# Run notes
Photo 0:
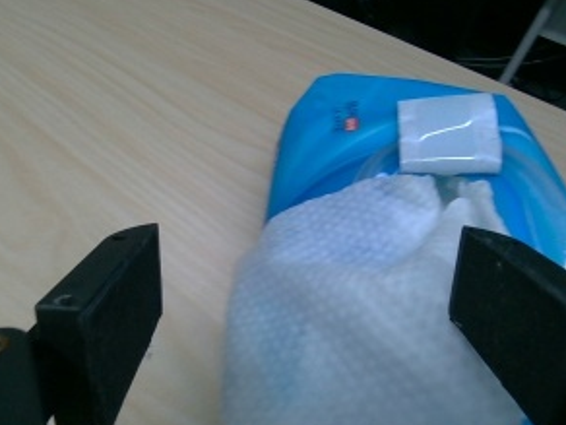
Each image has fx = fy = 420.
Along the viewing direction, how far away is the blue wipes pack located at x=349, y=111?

~7.8 inches

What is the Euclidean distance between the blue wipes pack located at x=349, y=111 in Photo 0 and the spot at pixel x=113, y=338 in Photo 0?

~6.2 inches

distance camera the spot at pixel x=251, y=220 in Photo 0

~8.9 inches

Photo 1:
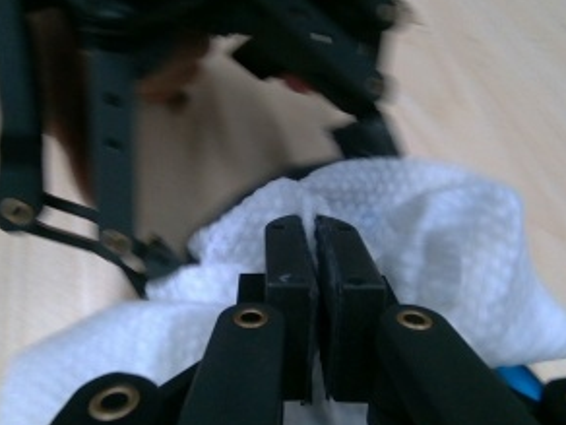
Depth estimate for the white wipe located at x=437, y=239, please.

~3.9 inches

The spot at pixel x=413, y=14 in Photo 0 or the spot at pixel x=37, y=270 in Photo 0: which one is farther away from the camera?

the spot at pixel x=413, y=14 in Photo 0

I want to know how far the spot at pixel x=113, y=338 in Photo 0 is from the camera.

~2.7 inches

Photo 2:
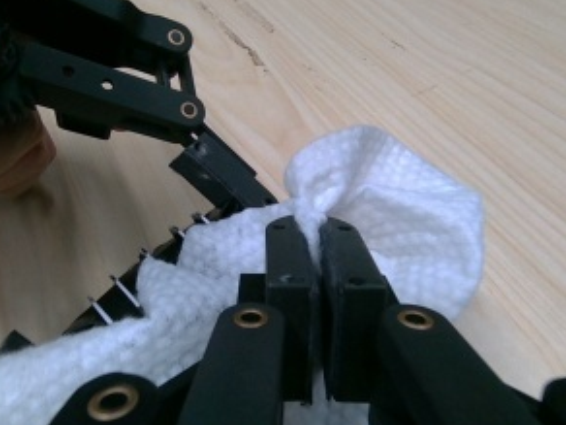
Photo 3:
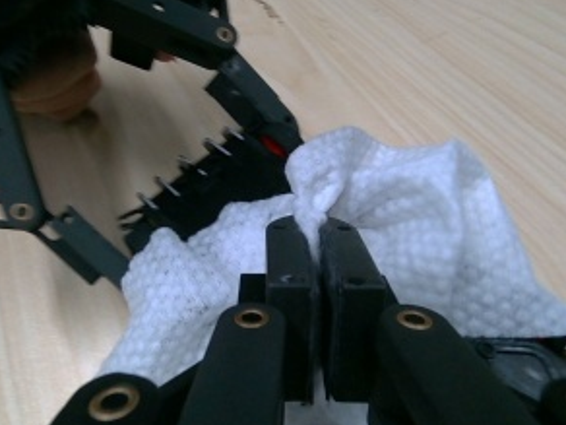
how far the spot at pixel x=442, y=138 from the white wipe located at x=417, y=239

~4.4 inches

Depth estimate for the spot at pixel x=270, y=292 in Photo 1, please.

~2.8 inches

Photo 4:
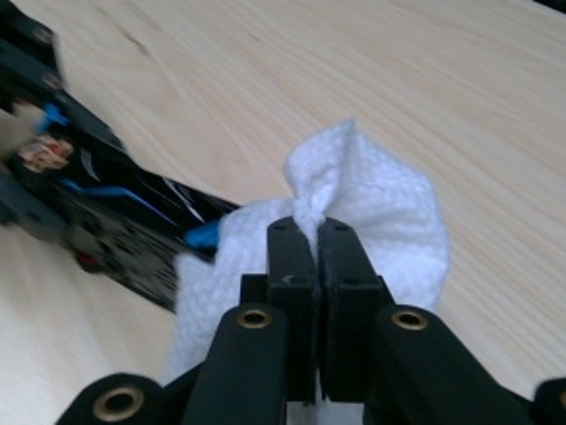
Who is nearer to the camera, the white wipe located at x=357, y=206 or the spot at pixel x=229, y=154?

the white wipe located at x=357, y=206

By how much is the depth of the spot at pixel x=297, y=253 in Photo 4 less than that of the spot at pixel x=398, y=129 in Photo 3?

4.4 inches

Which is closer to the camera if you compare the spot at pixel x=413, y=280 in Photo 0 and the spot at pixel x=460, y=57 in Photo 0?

the spot at pixel x=413, y=280 in Photo 0

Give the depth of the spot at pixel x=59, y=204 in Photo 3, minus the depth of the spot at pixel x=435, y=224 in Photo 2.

3.1 inches

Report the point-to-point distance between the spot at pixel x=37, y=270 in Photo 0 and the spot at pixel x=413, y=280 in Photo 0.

~6.5 inches

